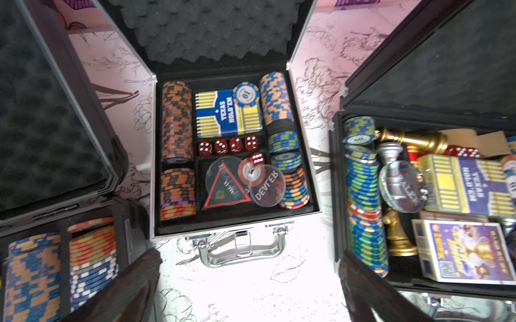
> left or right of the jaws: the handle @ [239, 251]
left
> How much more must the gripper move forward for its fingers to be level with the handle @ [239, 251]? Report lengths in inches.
3.6 in
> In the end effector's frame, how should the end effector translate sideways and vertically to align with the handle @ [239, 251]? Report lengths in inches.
left 0.5 in, down 4.5 in
